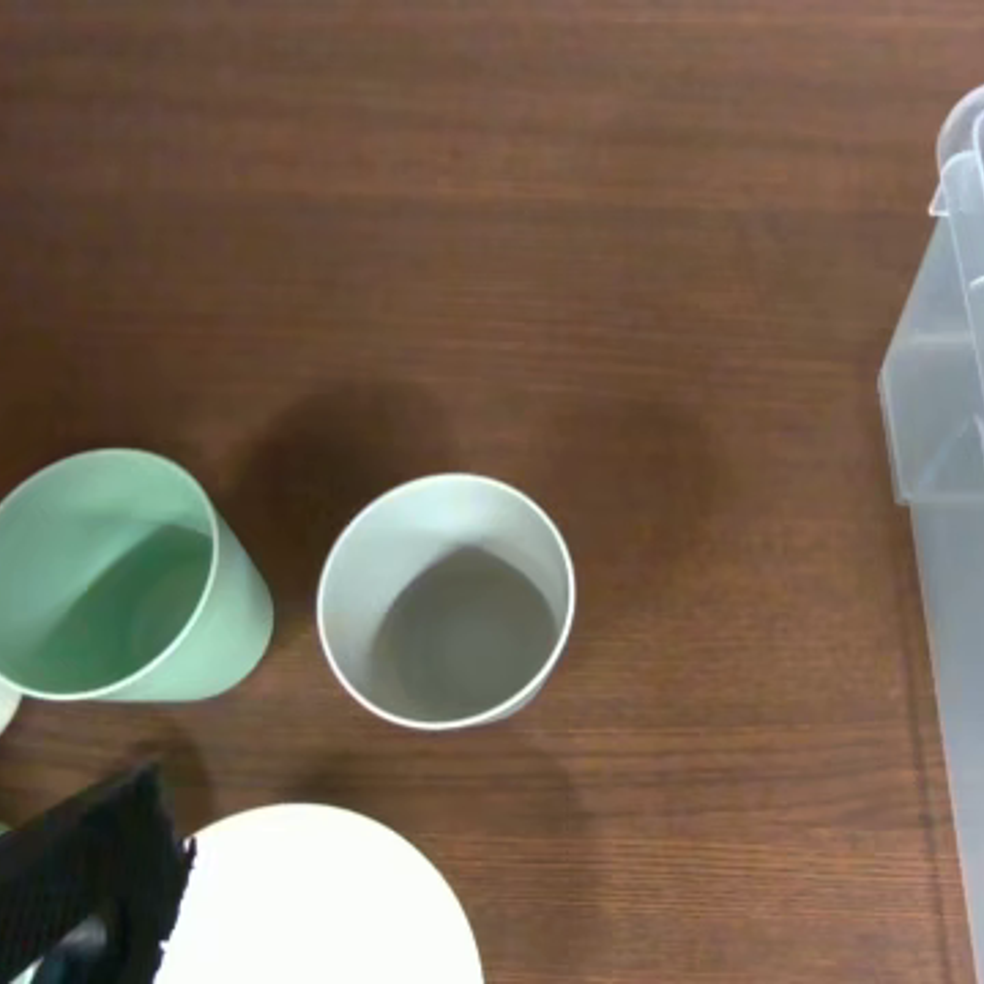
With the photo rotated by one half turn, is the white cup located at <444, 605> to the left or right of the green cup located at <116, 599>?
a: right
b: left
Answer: b
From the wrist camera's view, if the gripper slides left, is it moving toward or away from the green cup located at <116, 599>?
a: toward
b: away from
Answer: a
